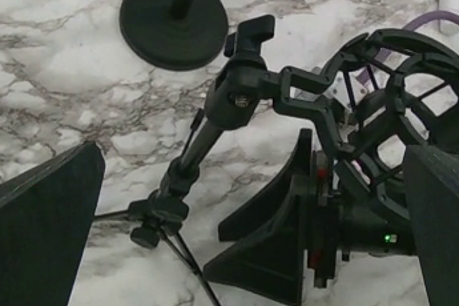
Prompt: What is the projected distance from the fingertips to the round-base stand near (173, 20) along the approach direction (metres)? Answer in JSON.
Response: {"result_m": 0.307}

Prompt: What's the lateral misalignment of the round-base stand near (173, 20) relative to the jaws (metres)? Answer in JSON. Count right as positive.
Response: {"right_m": -0.097}

